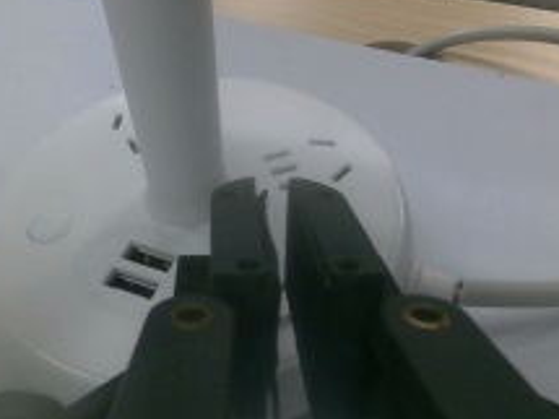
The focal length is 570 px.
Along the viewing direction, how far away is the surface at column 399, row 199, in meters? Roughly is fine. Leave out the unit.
0.15
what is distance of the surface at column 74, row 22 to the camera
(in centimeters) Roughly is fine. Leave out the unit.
28
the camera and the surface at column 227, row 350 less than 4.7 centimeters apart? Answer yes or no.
no
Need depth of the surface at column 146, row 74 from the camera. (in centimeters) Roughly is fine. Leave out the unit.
11
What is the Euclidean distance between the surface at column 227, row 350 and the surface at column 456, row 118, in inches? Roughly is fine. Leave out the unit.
7
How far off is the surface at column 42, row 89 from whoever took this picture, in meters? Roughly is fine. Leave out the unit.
0.24
